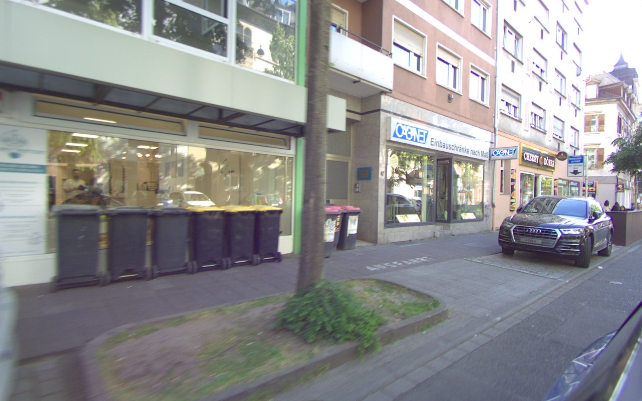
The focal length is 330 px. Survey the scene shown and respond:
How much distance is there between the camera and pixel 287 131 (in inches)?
271

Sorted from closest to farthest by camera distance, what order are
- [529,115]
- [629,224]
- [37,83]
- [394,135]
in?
1. [37,83]
2. [394,135]
3. [629,224]
4. [529,115]

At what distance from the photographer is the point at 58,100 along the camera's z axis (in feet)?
15.9

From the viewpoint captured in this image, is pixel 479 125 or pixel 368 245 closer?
pixel 368 245

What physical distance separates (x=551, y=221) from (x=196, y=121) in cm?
815

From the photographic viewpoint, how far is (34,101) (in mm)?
4637

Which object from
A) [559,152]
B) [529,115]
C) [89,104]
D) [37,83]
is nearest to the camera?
[37,83]

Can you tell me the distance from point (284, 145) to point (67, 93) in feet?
12.6

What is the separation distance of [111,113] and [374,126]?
21.6ft

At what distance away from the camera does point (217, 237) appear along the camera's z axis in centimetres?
567

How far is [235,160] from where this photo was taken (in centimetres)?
966

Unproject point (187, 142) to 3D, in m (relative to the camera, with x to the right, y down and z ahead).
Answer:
(-2.33, -0.94, 5.96)

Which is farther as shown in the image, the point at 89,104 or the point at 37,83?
the point at 89,104

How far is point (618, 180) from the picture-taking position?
34.8m

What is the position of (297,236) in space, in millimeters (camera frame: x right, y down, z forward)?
(-433, 871, 7499)

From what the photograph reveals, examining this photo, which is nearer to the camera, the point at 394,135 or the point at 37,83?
the point at 37,83

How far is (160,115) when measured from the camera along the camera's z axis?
5797mm

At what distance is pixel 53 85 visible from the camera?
4.55 m

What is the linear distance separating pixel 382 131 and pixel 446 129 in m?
3.57

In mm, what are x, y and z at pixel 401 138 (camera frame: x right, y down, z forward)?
(2484, -1650, 9767)

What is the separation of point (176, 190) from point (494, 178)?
42.5 feet

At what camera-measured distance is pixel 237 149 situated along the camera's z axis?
6.58 meters

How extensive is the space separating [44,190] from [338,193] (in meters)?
6.85
